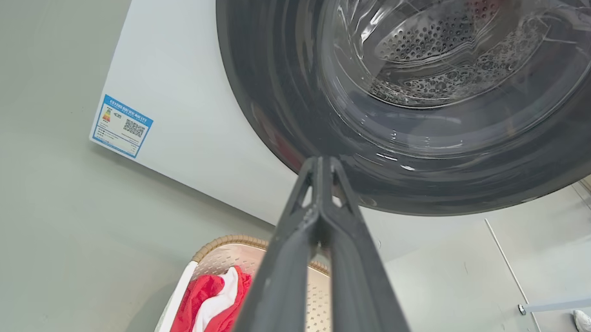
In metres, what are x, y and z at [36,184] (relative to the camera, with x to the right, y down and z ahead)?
(-0.336, 0.023, 0.423)

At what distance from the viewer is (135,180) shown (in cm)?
50.7

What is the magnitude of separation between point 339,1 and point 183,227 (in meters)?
0.400

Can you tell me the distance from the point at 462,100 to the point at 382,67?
0.118m

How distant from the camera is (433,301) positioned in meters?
0.852

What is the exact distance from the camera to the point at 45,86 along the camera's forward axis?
0.482 m

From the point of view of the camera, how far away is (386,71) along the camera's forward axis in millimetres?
393

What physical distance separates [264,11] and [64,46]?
409 mm

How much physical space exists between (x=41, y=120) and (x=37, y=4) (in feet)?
0.735

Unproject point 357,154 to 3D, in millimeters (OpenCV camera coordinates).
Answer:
(85, -16, 430)

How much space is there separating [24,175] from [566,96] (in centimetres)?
67.6

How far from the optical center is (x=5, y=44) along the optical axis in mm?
468

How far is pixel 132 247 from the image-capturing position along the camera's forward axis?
17.99 inches

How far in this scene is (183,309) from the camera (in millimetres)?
384

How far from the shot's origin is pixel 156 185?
0.526 m

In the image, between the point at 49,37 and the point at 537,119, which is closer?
the point at 537,119

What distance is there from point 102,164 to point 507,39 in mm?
577

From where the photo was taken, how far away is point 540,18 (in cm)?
32.3

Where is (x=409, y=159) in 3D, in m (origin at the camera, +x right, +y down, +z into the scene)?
(0.157, -0.009, 0.427)

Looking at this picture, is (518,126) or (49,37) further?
(49,37)

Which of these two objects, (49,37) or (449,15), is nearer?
(449,15)
